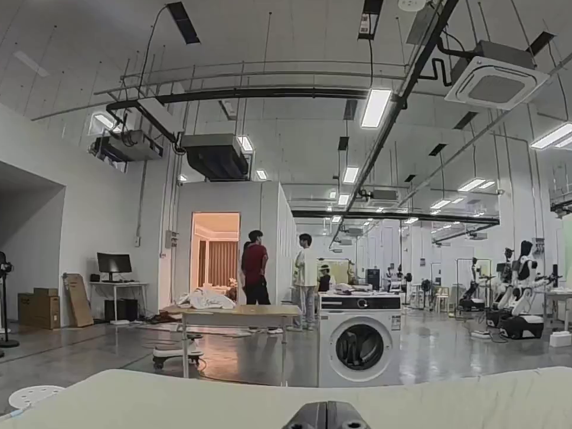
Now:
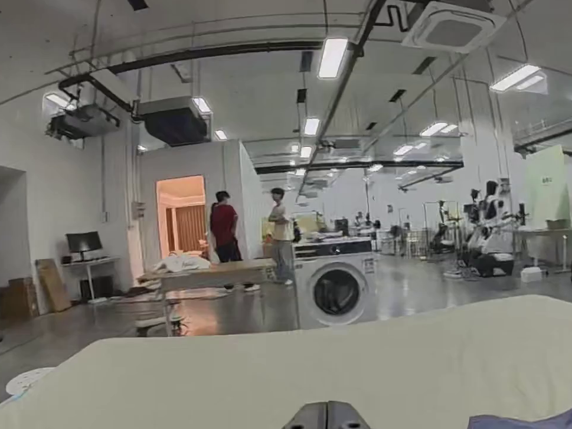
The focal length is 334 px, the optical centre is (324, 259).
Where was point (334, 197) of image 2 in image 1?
[368, 247]
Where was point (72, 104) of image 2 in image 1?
[118, 127]
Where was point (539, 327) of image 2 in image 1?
[566, 404]
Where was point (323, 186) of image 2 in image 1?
[357, 235]
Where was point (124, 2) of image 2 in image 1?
[177, 34]
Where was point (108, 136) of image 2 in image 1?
[151, 163]
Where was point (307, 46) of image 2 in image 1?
[352, 94]
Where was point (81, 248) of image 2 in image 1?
[110, 269]
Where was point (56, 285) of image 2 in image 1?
[81, 301]
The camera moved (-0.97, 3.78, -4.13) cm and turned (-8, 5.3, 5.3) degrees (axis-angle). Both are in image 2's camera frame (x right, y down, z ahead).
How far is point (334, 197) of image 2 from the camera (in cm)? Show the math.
Match in image 1: (368, 247)
Lens distortion: small
Corrected for the turn = (368, 247) rotated by (8, -5.3, -5.3) degrees = (334, 197)
Disparity in x = 334 - 334 = 0 px, too small to triangulate
Estimated depth: about 856.7 cm
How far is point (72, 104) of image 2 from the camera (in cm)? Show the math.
Match in image 1: (118, 127)
Lens distortion: too large to triangulate
Estimated depth: about 466.1 cm
